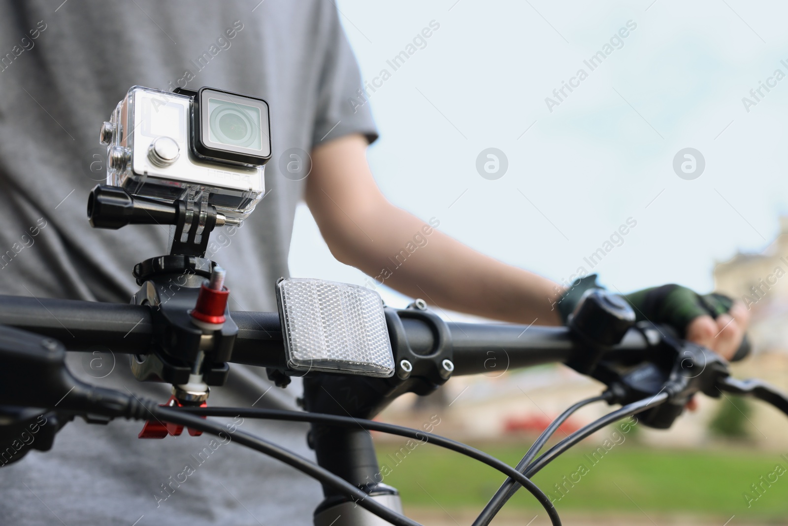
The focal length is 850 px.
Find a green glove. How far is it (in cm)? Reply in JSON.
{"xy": [654, 303], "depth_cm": 64.1}
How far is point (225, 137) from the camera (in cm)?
37.6
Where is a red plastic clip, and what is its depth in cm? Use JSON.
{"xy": [167, 427], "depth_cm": 37.1}
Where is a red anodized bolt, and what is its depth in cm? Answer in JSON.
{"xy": [212, 299], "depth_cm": 35.7}
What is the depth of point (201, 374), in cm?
36.9
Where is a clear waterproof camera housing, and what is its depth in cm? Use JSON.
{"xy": [189, 147], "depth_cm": 37.4}
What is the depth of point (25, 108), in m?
0.669
